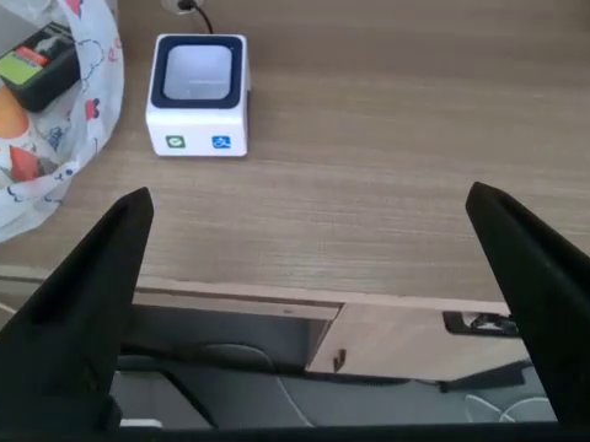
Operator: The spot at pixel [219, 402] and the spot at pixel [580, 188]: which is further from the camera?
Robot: spot at pixel [219, 402]
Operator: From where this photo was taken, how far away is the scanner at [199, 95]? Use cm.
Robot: 38.5
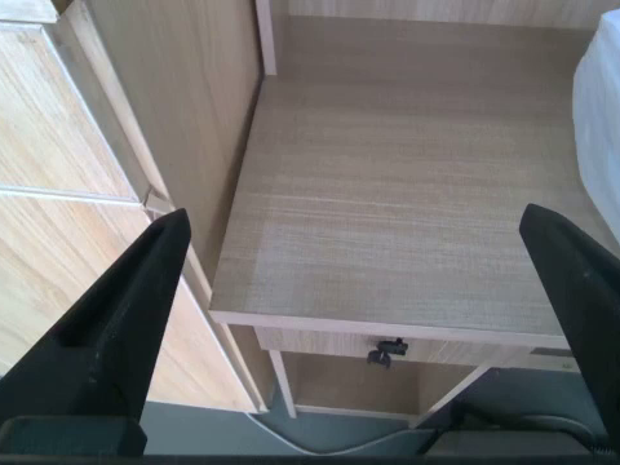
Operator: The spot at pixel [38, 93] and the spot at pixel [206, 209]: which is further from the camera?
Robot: spot at pixel [206, 209]
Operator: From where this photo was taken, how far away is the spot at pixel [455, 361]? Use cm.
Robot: 49.0
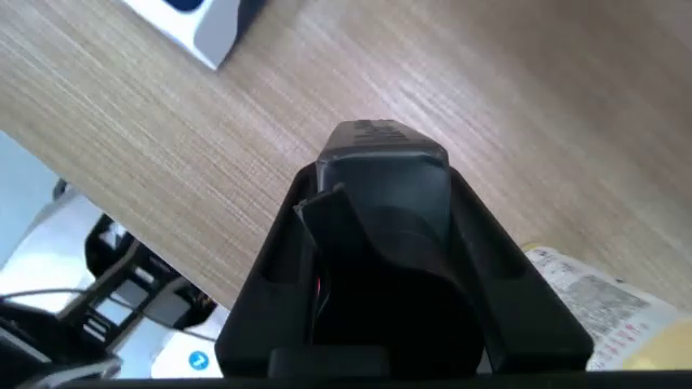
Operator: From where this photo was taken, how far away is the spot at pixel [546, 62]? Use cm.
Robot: 25.2
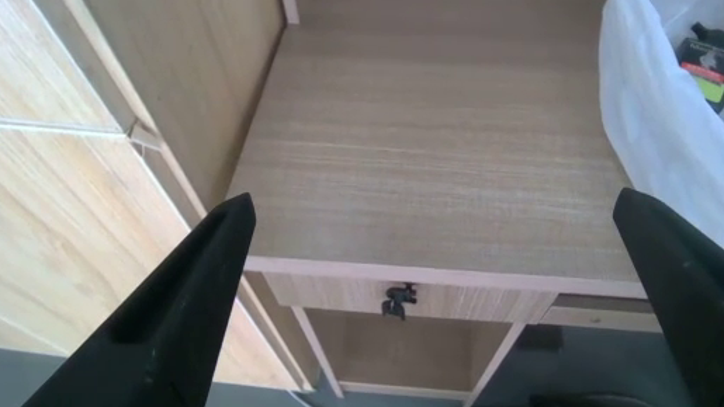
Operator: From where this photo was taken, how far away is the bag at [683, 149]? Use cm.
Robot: 34.8
